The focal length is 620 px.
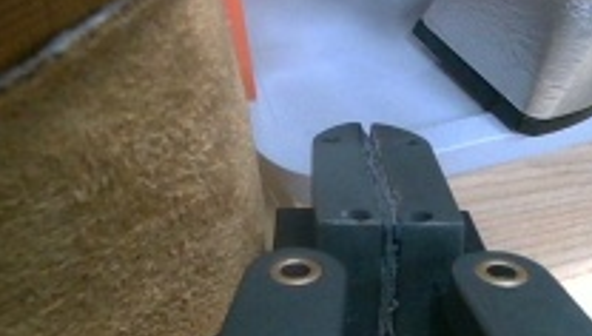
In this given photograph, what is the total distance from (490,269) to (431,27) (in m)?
0.111

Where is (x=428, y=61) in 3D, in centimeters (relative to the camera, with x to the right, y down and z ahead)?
(4.0, -3.2, 18.3)

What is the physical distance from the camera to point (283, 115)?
0.543ft

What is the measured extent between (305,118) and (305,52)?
2.5cm

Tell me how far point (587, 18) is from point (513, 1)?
1.8cm

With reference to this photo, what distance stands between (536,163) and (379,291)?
0.106 metres

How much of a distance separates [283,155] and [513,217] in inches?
2.51

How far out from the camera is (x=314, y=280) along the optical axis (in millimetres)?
75

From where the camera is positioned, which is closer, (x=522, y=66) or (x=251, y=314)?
(x=251, y=314)

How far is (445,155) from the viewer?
0.161 m

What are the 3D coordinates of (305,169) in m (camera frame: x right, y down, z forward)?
(0.003, 0.000, 0.155)

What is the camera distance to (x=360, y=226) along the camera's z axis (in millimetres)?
85

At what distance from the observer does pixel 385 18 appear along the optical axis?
19.3cm

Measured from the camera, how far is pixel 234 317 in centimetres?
6.9

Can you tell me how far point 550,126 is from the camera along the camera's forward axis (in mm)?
161

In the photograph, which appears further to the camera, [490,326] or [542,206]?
[542,206]

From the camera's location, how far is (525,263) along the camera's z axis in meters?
0.078

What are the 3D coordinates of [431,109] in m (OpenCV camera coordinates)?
(0.038, -0.016, 0.172)

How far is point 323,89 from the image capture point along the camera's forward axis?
0.568 feet
